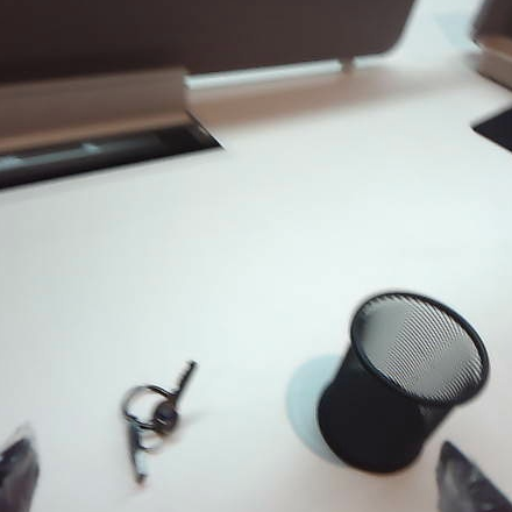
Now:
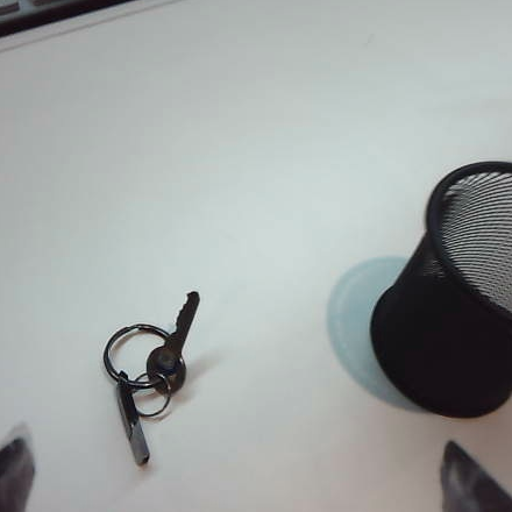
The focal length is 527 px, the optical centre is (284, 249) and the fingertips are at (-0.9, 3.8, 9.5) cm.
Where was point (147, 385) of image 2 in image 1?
[149, 427]
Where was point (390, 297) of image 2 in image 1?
[330, 383]
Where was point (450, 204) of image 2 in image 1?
[367, 318]
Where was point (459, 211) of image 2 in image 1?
[373, 323]
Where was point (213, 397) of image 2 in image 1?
[196, 443]
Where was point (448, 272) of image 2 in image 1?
[365, 365]
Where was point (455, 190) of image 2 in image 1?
[371, 308]
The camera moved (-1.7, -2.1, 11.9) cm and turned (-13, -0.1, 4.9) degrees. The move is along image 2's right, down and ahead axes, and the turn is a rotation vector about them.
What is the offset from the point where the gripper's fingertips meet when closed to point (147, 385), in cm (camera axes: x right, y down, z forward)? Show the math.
In image 1: (149, 427)
Lens distortion: small
Corrected for the turn = (149, 427) rotated by (13, 0.1, -4.9) degrees = (167, 311)
Parallax in y = 311 - 385 = -74 px
Pixels from centre = 311 - 249 = 62 px
Depth = (focal length · move down - pixels from centre · move ahead) / parallax = (527 · (-2.1) - 62 · 11.9) / (-74) = (-1106.7 - 737.8) / (-74) = -1844.5 / (-74) = 24.9 cm
Right of the camera = (x - centre x) · depth / focal length = (147 - 284) · 24.9 / 527 = -6.5 cm
Down from the camera = (y - centre y) · depth / focal length = (385 - 249) · 24.9 / 527 = 6.4 cm
From the fingertips = (right, down, depth) - fingertips = (-6.5, 6.4, 24.9) - (-0.9, 3.8, 9.5) = (-5.6, 2.6, 15.4) cm
If I closed now, would that point be between the fingertips? no
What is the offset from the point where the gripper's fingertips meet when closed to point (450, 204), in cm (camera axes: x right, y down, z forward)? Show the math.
In image 1: (367, 318)
Lens distortion: small
Corrected for the turn = (367, 318) rotated by (13, 0.1, -4.9) degrees = (368, 191)
Parallax in x = 368 - 450 = -82 px
Pixels from centre = 368 - 284 = 84 px
Depth = (focal length · move right - pixels from centre · move ahead) / parallax = (527 · (-1.7) - 84 · 11.9) / (-82) = (-895.9 - 999.6) / (-82) = -1895.5 / (-82) = 23.1 cm
Right of the camera = (x - centre x) · depth / focal length = (450 - 284) · 23.1 / 527 = 7.3 cm
Down from the camera = (y - centre y) · depth / focal length = (204 - 249) · 23.1 / 527 = -2.0 cm
From the fingertips = (right, down, depth) - fingertips = (7.3, -2.0, 23.1) - (-0.9, 3.8, 9.5) = (8.2, -5.8, 13.6) cm
If I closed now, would that point be between the fingertips? no
